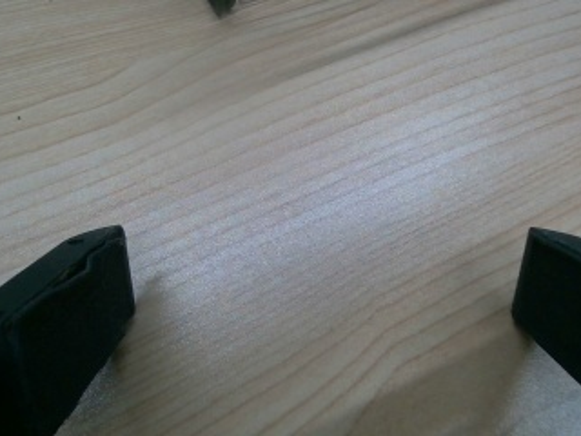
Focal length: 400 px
The surface at column 200, row 409 — depth? Use mm.
=> 87 mm
The surface at column 282, row 307 — depth? Use mm.
=> 98 mm
The surface at column 302, row 313 — depth? Use mm.
=> 97 mm
The surface at column 333, row 195 — depth? Use mm.
=> 112 mm
The surface at column 492, row 398 — depth? Use mm.
=> 89 mm
The surface at column 256, row 389 — depth? Use mm.
=> 89 mm
Distance of the surface at column 492, row 398 relative to the surface at column 282, row 307? Use mm.
=> 52 mm
